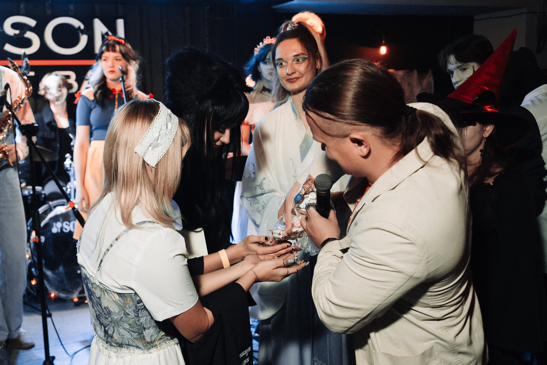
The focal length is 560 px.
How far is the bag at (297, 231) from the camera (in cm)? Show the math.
Endpoints: (309, 175), (310, 255)
True size ≈ 22.5 cm
Size in pixels = √((310 - 309)² + (255 - 175)²) = 80 px
Distance = focal length · true size / size in pixels = 560 · 22.5 / 80 = 157.5 cm
